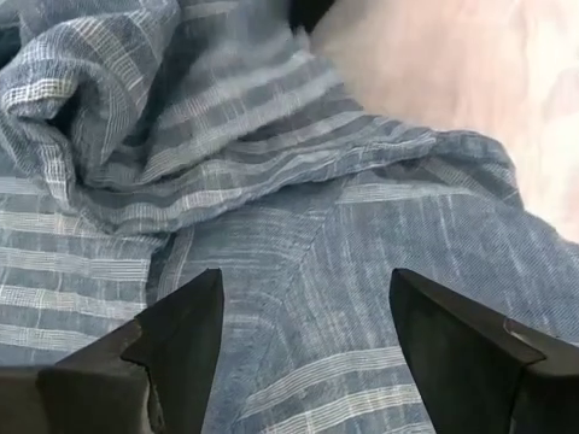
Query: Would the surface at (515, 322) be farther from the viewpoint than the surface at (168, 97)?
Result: no
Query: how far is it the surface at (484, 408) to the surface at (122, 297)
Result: Roughly 13.9 centimeters.
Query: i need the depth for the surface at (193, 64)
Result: Maybe 19.2 centimeters.
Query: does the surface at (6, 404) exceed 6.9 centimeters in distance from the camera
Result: no
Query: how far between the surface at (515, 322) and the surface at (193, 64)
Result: That's roughly 17.6 centimeters.
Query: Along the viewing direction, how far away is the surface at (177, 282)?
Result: I'd estimate 17.0 centimeters.
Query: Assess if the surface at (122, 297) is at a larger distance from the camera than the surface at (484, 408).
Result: yes
